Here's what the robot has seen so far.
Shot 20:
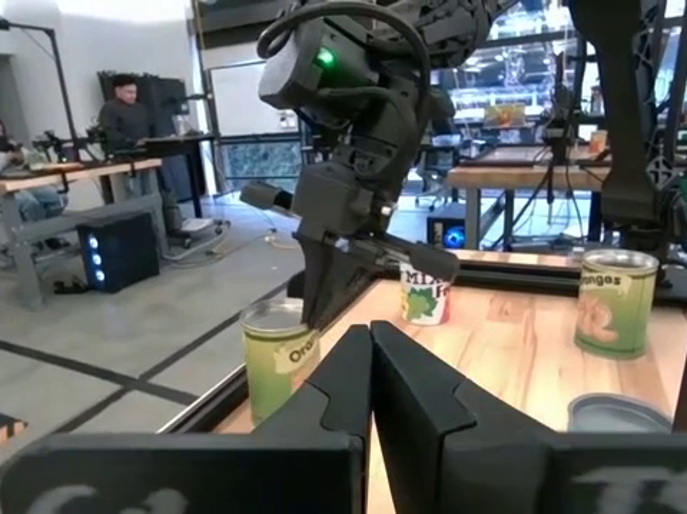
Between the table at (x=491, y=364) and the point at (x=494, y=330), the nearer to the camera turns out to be the table at (x=491, y=364).
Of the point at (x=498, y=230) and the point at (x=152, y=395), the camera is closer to the point at (x=152, y=395).
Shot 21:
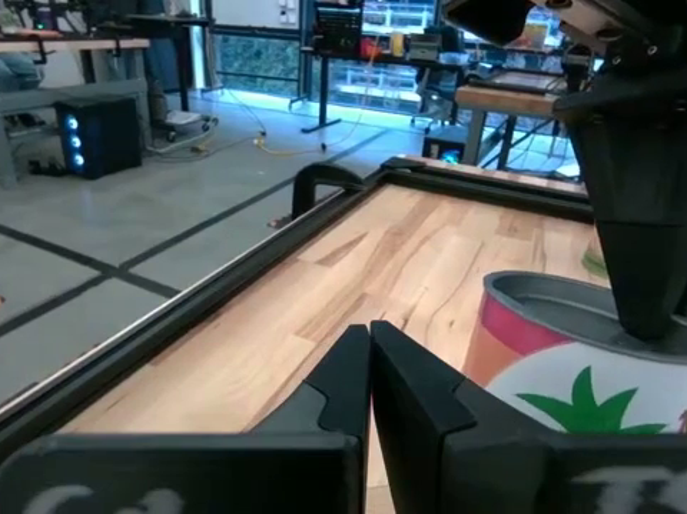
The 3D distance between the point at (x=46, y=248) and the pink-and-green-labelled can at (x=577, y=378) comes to 9 ft.
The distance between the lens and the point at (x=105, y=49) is 10 ft.
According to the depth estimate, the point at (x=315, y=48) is 14 ft from the camera.
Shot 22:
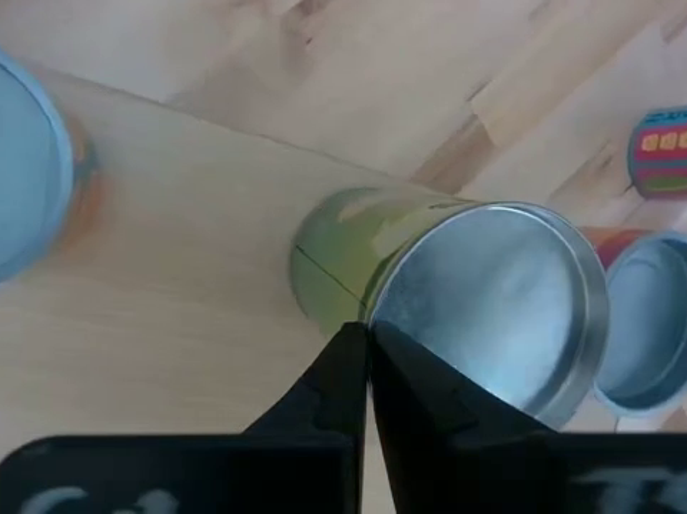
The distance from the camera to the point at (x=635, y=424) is 1 ft.
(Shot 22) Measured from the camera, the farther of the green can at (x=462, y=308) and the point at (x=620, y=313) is the point at (x=620, y=313).
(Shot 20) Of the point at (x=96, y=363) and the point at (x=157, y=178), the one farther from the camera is the point at (x=157, y=178).
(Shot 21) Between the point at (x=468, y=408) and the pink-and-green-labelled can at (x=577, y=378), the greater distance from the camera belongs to the pink-and-green-labelled can at (x=577, y=378).
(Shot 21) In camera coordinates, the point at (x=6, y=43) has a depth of 9 ft.
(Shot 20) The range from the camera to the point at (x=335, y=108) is 1 ft.
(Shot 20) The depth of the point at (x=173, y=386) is 7 ft.
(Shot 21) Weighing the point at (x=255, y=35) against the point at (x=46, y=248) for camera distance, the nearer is the point at (x=46, y=248).
